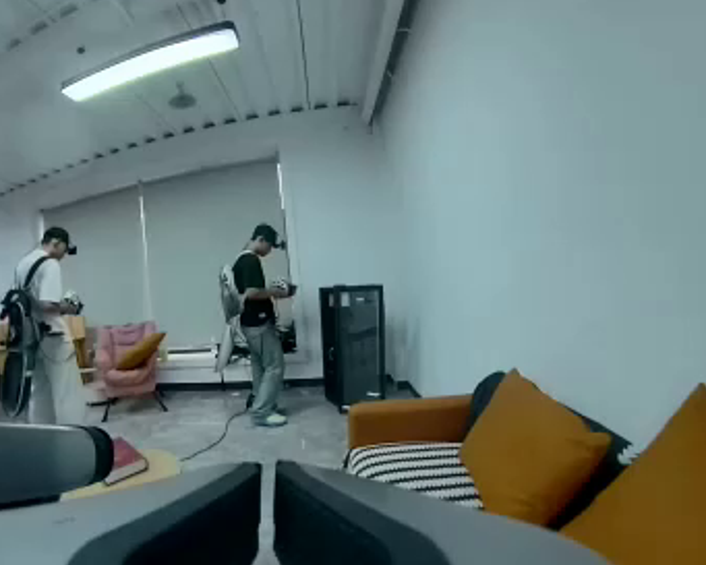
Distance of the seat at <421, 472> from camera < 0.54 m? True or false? false
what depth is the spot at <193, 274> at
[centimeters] approximately 322.7 cm
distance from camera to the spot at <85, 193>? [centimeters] approximately 291.2 cm
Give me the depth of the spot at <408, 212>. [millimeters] approximately 2656 mm
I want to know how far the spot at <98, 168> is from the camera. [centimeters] approximately 291.4 cm
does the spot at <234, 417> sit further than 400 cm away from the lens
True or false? false
